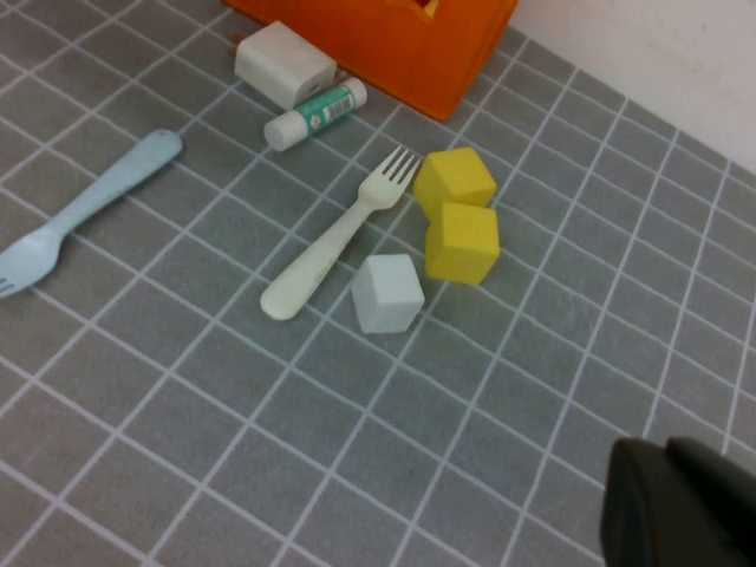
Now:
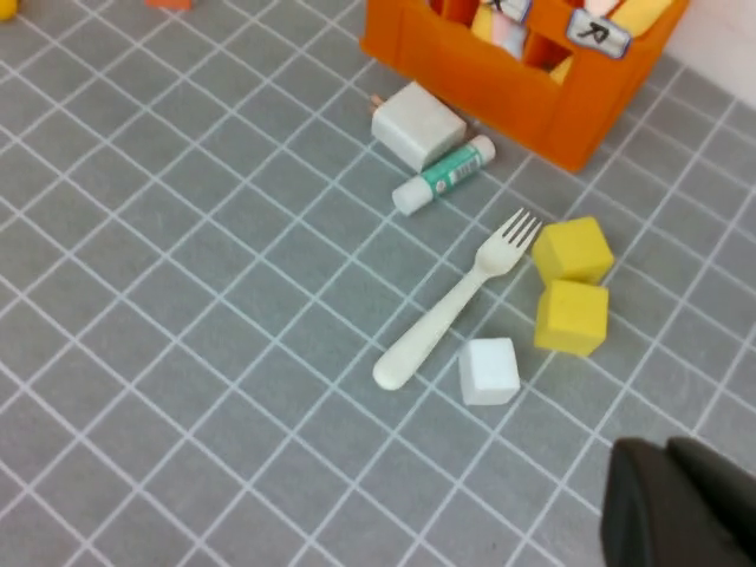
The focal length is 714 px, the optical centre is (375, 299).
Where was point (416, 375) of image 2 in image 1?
[308, 306]
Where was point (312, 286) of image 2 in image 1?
[180, 219]
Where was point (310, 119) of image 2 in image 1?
[164, 57]
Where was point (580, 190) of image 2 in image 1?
[451, 138]
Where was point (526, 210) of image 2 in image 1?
[403, 149]
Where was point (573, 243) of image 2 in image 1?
[457, 170]
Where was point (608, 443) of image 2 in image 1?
[511, 364]
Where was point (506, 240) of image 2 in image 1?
[386, 177]
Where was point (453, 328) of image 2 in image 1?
[342, 261]
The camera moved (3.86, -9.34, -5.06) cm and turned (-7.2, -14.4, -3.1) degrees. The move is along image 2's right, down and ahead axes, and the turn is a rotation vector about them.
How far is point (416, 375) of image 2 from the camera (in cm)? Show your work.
Same point in image 1: (308, 306)
Lens distortion: small
Corrected for the turn = (308, 306) rotated by (7.2, 14.4, 3.1) degrees = (491, 216)
Disparity in y = 216 - 375 = -159 px
Pixels from centre = 216 - 299 = -83 px
Depth = (focal length · move down - pixels from centre · move ahead) / disparity = (714 · (-9.34) - (-83) · (-5.06)) / (-159) = (-6668.76 - 419.98) / (-159) = -7088.74 / (-159) = 44.6 cm
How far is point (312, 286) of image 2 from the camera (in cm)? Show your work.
Same point in image 1: (180, 219)
Lens distortion: small
Corrected for the turn = (180, 219) rotated by (7.2, 14.4, 3.1) degrees = (369, 125)
Disparity in y = 125 - 286 = -161 px
Pixels from centre = 125 - 299 = -174 px
Depth = (focal length · move down - pixels from centre · move ahead) / disparity = (714 · (-9.34) - (-174) · (-5.06)) / (-161) = (-6668.76 - 880.44) / (-161) = -7549.2 / (-161) = 46.9 cm
